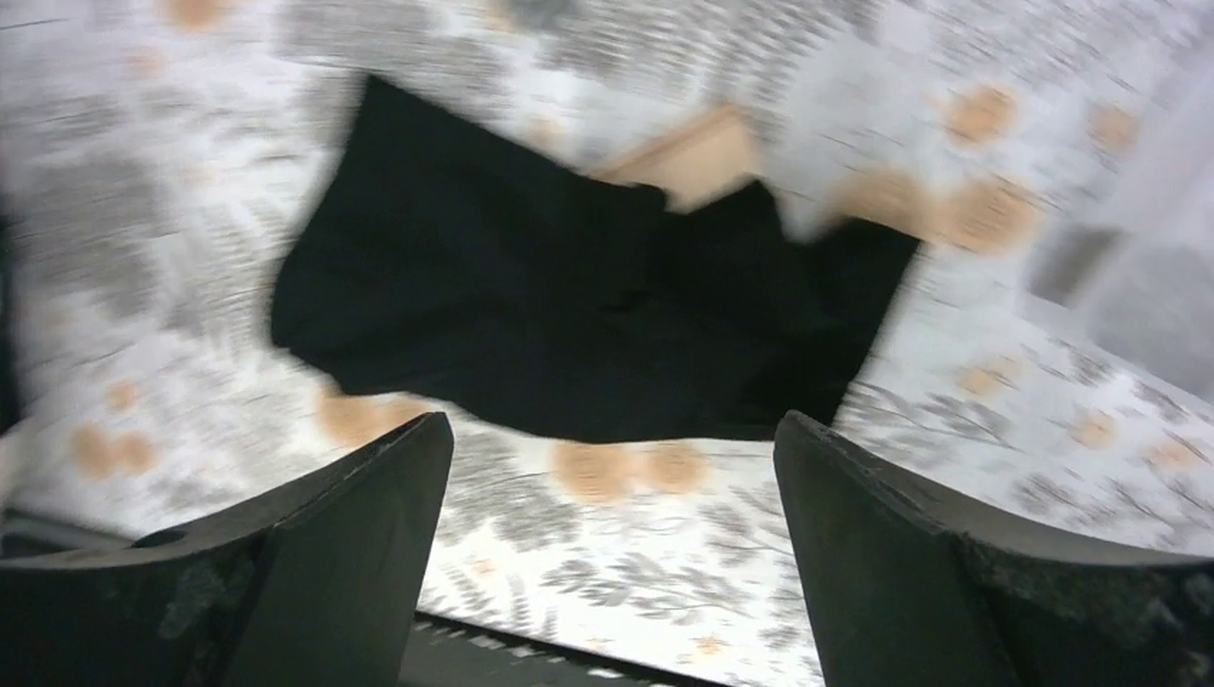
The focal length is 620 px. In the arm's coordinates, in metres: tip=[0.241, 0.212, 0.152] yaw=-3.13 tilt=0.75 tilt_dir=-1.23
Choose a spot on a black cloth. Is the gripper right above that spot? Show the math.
Black cloth: at (498, 285)
Going straight down, the gripper lands at: (697, 344)
Gap right in the image ≈ -0.094 m
Gap up in the image ≈ 0.025 m
Image right, in the arm's axes = (cos(yaw), sin(yaw)) = (cos(-3.13), sin(-3.13)) = (-1.000, -0.012)
Image up, in the arm's axes = (-sin(yaw), cos(yaw)) = (0.012, -1.000)
Move = gap right × image right + gap up × image up = -0.094 × (-1.000, -0.012) + 0.025 × (0.012, -1.000) = (0.094, -0.024) m
Goal = tip + move = (0.241, 0.212) + (0.094, -0.024) = (0.335, 0.188) m
Length of the move = √(0.094² + (-0.024)²) = 0.097 m
Lined up (within 0.02 m)? 0.097 ≥ 0.02, so no
